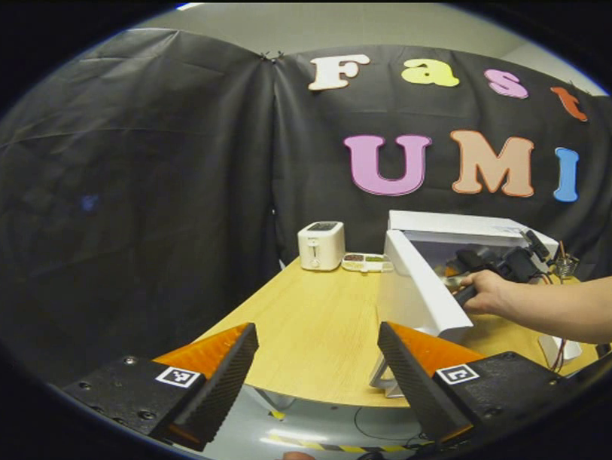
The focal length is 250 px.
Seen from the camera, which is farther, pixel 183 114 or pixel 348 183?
pixel 348 183

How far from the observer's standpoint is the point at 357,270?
0.817 m

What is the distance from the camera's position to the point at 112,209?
0.457m

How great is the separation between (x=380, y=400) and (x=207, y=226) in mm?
697

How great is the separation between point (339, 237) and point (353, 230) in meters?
0.115

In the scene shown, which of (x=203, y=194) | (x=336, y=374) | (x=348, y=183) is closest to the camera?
(x=336, y=374)

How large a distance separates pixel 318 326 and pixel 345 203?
1.832ft

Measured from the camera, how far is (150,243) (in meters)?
0.563

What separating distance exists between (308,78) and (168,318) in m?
1.096

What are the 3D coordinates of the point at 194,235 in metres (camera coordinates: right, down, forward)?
(-0.343, 0.018, 0.685)

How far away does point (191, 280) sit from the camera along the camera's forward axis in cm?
68.2

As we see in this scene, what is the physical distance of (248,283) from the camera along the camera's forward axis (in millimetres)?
906

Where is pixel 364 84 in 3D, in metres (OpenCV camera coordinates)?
(0.212, -0.624, 0.730)

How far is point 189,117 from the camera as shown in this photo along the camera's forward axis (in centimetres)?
60.6

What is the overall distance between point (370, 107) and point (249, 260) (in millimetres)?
800

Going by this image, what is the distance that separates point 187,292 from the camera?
0.669m

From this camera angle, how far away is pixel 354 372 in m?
0.352

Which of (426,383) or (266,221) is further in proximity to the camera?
(266,221)

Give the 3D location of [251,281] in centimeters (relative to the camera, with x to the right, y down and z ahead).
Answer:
(-21.7, 23.1, 91.8)

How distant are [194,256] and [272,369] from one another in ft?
1.544

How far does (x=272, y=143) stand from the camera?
3.040ft

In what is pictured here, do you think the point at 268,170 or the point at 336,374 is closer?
the point at 336,374

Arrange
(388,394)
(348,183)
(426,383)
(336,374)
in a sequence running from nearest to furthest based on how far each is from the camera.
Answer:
(426,383)
(388,394)
(336,374)
(348,183)
